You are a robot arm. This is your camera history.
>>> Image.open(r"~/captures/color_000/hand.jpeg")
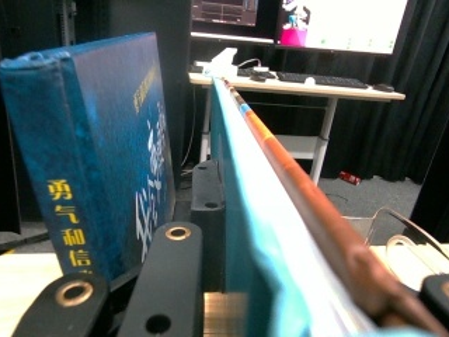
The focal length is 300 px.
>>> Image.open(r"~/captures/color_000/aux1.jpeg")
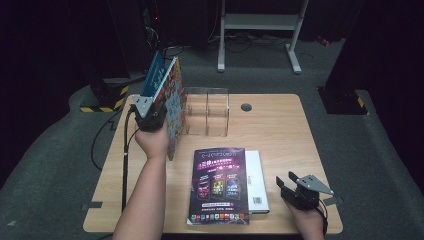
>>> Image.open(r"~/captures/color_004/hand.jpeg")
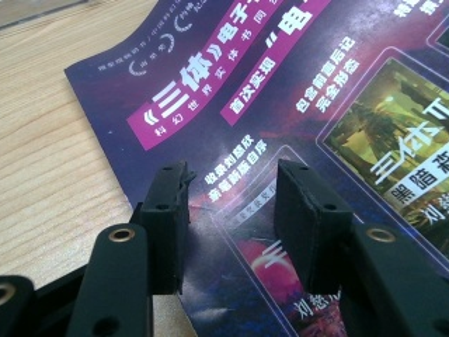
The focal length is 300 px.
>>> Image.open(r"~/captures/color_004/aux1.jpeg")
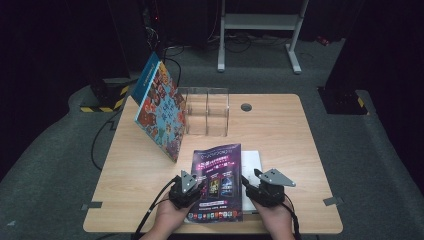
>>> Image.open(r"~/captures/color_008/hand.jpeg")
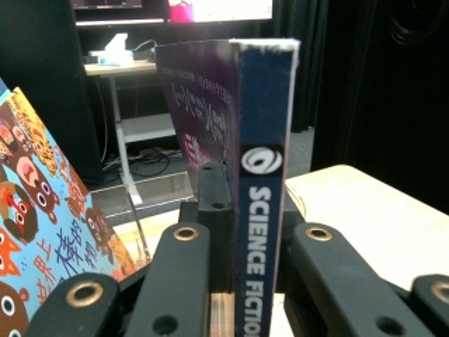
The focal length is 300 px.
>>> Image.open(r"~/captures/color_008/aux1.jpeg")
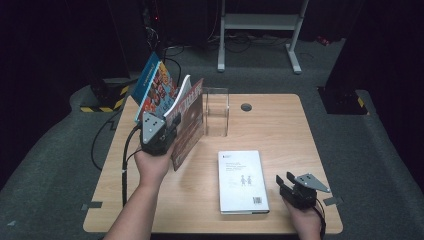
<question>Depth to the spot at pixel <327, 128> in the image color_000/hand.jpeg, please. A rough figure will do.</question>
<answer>Approx. 1.9 m.</answer>
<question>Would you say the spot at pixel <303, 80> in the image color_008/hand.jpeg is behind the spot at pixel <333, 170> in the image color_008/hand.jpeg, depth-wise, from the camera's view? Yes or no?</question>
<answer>Yes.</answer>
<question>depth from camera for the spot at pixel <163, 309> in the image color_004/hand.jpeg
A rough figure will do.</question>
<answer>Approx. 0.1 m.</answer>
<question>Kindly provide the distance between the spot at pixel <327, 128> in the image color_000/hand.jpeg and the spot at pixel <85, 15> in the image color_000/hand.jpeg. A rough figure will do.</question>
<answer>Approx. 1.5 m.</answer>
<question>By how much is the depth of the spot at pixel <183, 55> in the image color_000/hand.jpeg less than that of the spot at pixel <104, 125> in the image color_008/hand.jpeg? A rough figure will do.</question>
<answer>0.5 m.</answer>
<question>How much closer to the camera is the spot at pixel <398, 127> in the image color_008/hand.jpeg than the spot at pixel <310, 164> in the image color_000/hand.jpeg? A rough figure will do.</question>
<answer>0.7 m.</answer>
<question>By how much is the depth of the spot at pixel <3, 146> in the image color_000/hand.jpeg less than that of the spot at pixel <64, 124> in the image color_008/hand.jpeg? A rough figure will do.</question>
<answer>0.5 m.</answer>
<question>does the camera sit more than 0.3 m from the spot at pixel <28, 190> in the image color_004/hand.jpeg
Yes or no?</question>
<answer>No.</answer>
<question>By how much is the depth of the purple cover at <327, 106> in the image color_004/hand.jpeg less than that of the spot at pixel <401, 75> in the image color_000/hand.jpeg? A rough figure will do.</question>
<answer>2.0 m.</answer>
